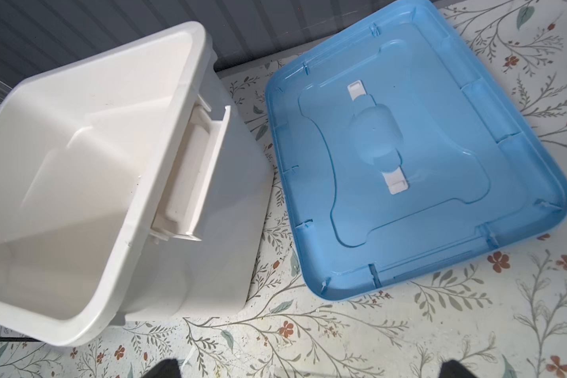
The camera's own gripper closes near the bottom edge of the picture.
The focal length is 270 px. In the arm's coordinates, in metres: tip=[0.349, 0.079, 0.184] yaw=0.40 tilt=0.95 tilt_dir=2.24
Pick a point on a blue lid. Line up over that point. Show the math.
Blue lid: at (422, 177)
Spot straight below the gripper: (372, 361)
Gap right in the picture: about 0.070 m
Gap up in the picture: about 0.163 m
Picture right, in the arm's axes = (cos(yaw), sin(yaw)) = (cos(0.40), sin(0.40)) = (0.921, 0.389)
Picture up, in the arm's axes = (-sin(yaw), cos(yaw)) = (-0.389, 0.921)
Move = gap right * picture right + gap up * picture up = 0.070 * (0.921, 0.389) + 0.163 * (-0.389, 0.921) = (0.001, 0.177) m
Target = tip + move = (0.349, 0.079) + (0.001, 0.177) = (0.350, 0.256) m
Length of the move = sqrt(0.001^2 + 0.177^2) = 0.177 m
Lined up before moving (within 0.02 m)? 0.177 >= 0.02, so no
